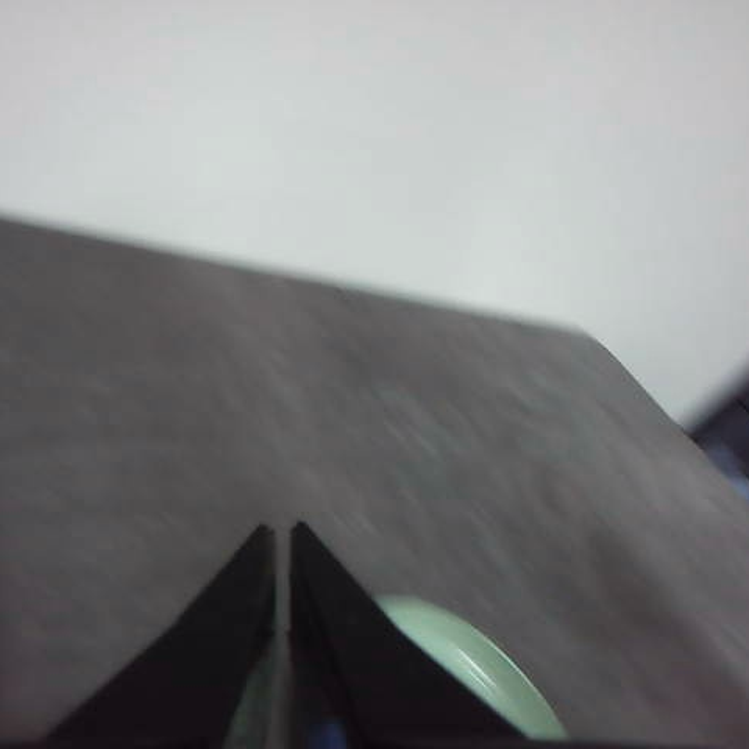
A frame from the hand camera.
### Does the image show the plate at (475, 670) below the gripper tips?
yes

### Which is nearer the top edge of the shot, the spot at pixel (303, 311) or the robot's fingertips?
the spot at pixel (303, 311)

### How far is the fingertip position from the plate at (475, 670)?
roughly 44.3 cm

